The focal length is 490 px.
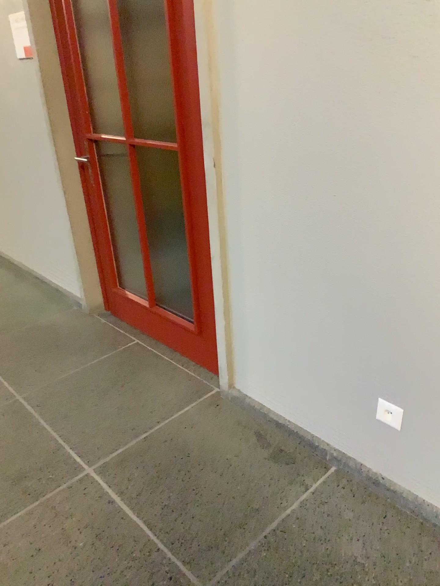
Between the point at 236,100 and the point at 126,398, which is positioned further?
the point at 126,398

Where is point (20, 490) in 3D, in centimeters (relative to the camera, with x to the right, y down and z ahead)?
(-75, 77, 184)

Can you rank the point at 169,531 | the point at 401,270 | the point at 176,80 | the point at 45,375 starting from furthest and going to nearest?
the point at 45,375 → the point at 176,80 → the point at 169,531 → the point at 401,270

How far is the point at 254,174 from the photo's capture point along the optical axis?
1.70m

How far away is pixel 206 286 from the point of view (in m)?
2.22

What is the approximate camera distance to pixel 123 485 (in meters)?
1.83

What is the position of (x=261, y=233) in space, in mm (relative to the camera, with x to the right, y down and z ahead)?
(154, -193, 1771)

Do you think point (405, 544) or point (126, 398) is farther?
point (126, 398)

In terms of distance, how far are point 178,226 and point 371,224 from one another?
2240 millimetres

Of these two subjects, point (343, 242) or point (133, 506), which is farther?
point (133, 506)

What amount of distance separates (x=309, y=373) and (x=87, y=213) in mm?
1673

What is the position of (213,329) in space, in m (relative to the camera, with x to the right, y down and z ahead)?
(-0.03, 0.20, 2.26)

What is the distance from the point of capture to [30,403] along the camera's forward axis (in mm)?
2309

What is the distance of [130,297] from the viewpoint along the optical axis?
9.34ft

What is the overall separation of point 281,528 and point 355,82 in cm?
140

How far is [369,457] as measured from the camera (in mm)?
1727

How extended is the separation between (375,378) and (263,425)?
2.09ft

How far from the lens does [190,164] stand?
201 cm

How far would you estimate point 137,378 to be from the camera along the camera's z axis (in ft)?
8.06

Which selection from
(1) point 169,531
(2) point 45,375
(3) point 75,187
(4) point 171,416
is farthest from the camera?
(3) point 75,187

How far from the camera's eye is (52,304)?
3.30m

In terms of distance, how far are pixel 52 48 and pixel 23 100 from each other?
627 mm

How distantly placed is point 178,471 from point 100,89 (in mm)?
1857
